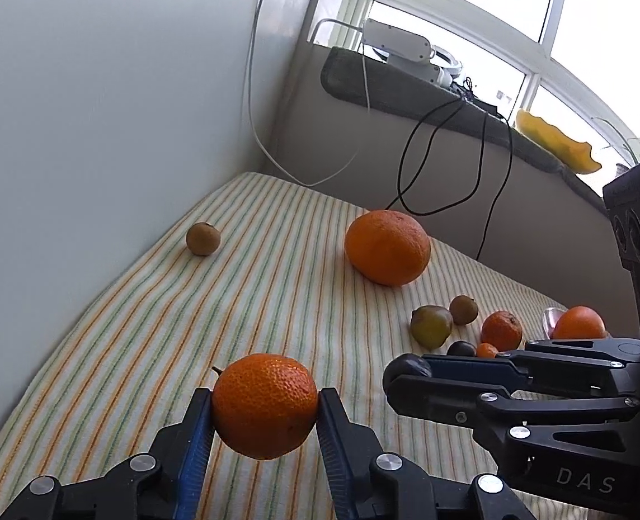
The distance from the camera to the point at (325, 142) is 20.8 inches.
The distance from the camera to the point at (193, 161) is 10.5 inches.
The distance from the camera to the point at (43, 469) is 3.4 inches.
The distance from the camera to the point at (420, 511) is 2.2 inches.
